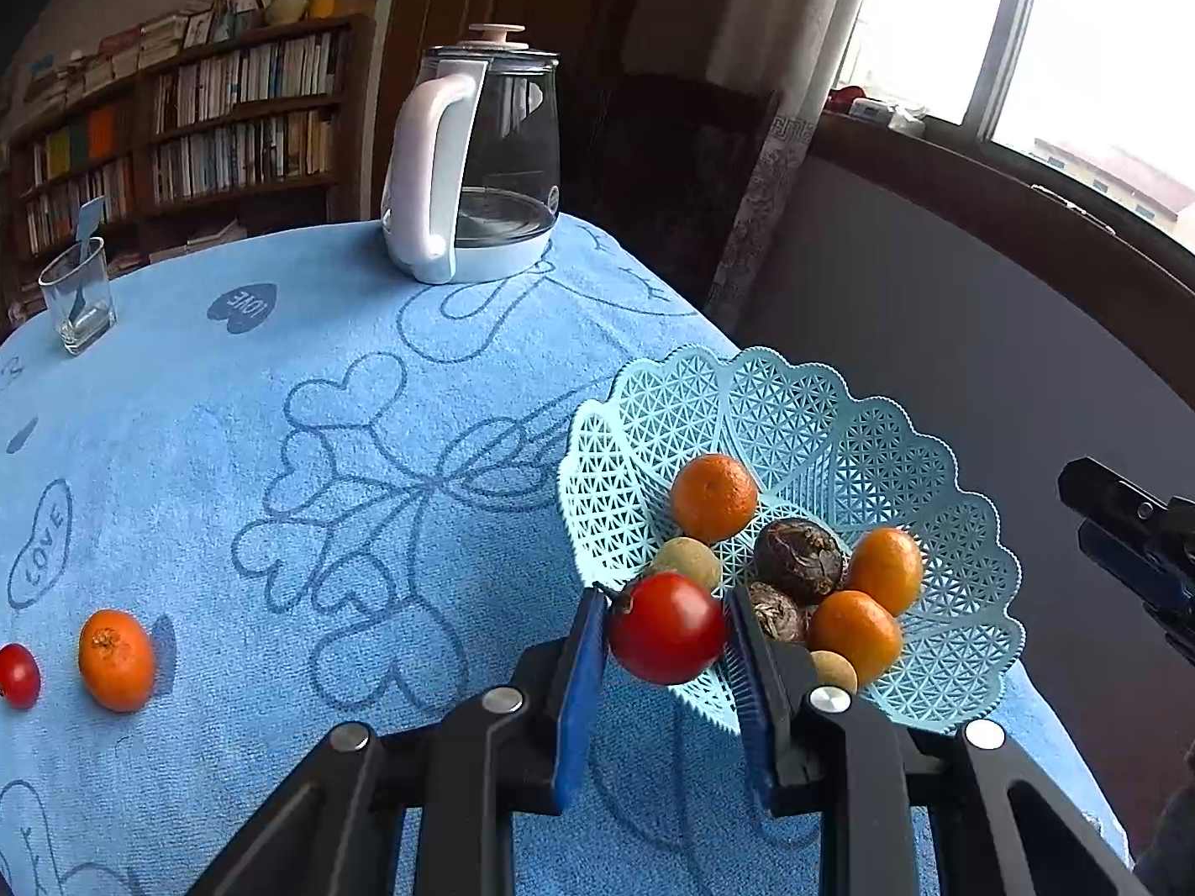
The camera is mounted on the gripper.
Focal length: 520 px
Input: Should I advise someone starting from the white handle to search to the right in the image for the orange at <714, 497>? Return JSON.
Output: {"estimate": "yes"}
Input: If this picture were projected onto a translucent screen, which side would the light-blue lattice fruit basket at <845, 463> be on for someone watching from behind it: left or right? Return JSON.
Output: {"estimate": "left"}
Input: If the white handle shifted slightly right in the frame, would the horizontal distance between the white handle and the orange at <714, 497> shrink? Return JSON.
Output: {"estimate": "yes"}
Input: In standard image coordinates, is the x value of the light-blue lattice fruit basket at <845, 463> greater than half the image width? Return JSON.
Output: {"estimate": "yes"}
